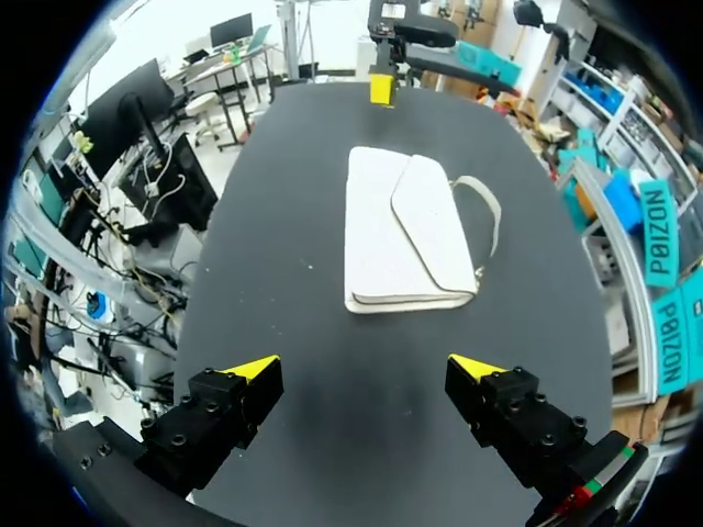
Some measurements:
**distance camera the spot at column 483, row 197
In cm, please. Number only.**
34.0

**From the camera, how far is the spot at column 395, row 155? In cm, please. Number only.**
28.0

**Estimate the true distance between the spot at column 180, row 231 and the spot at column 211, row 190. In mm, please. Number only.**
536

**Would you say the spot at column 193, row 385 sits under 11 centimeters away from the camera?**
Yes.

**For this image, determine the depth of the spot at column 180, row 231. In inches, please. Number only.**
30.7

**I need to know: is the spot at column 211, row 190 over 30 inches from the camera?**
Yes.

